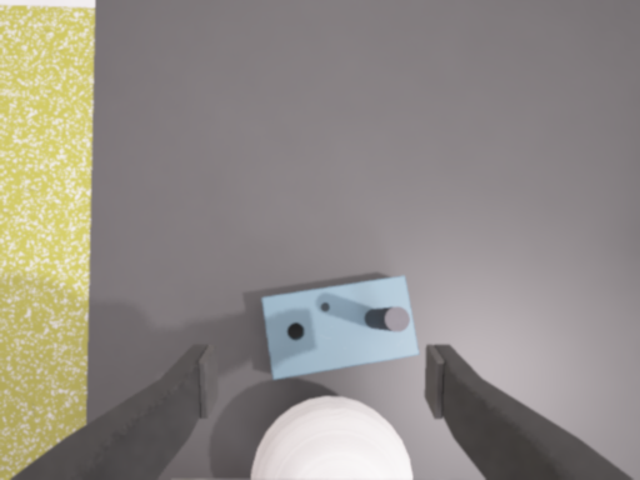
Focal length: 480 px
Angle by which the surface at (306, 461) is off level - 36 degrees
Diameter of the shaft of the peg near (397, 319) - 0.9 centimeters
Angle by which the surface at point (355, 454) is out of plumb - 54 degrees
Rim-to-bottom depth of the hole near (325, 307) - 0.5 centimeters
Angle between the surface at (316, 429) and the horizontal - 51 degrees
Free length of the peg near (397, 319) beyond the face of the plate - 4.6 centimeters
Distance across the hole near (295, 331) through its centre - 0.8 centimeters
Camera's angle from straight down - 10 degrees
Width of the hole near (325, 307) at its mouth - 0.4 centimeters
